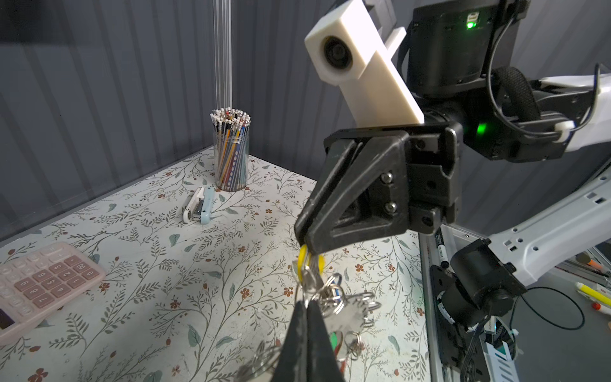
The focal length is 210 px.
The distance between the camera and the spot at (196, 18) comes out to 56.5 cm.
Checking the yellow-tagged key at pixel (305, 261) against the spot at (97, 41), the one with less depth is the yellow-tagged key at pixel (305, 261).
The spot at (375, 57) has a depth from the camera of 12.4 cm.
